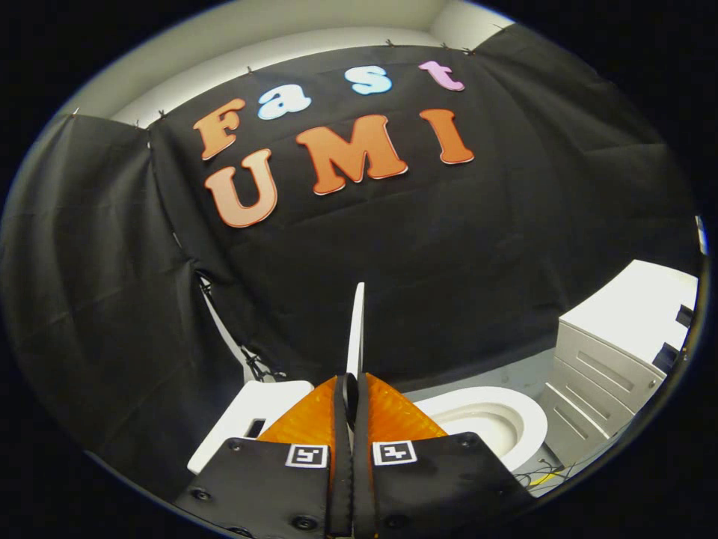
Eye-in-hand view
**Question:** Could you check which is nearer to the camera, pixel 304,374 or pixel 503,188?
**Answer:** It looks like pixel 503,188 is nearer.

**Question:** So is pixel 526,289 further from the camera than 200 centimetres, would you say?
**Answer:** No.

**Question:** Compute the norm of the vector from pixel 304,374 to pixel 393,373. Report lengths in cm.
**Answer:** They're about 51.7 centimetres apart.

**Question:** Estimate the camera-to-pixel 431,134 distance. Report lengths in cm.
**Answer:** The camera is 88.0 centimetres from pixel 431,134.

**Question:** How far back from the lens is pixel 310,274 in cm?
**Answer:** 105.7 centimetres, roughly.

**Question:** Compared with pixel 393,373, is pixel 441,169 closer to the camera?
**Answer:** Yes.

